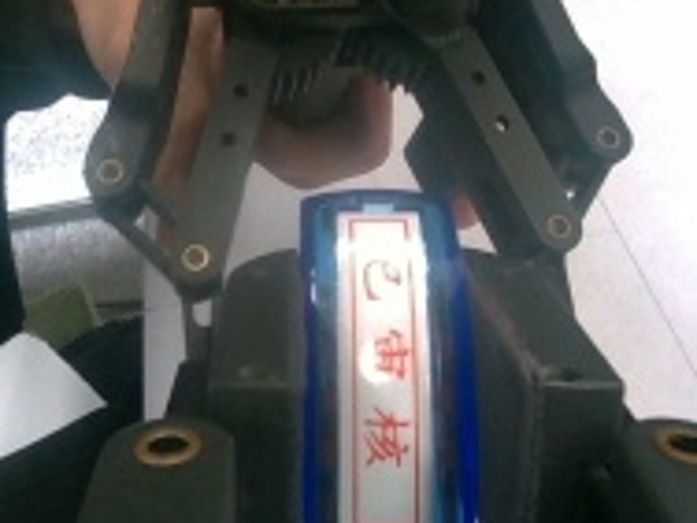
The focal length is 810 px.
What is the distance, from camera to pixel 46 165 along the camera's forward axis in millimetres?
1461

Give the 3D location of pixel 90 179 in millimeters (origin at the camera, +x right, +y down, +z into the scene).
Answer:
(-47, -15, 145)

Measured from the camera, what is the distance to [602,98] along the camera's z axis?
0.546 feet

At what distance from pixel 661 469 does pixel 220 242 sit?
0.315 feet

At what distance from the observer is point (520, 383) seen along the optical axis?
7.5cm

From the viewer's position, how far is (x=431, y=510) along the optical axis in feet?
0.267

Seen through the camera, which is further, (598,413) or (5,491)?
(5,491)

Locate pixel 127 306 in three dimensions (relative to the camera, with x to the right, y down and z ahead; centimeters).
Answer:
(-34.2, 6.9, 122.9)

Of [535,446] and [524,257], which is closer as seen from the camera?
[535,446]

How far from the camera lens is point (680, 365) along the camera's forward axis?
29.7cm

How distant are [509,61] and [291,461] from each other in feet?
0.404

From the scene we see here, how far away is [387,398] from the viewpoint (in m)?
0.082

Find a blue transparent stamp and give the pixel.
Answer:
(387, 387)

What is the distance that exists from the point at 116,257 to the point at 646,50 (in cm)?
102.8

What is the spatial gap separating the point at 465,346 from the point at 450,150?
0.290ft

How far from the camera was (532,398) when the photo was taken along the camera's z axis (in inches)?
2.91

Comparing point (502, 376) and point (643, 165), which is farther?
point (643, 165)

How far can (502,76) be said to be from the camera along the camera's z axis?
6.88 inches
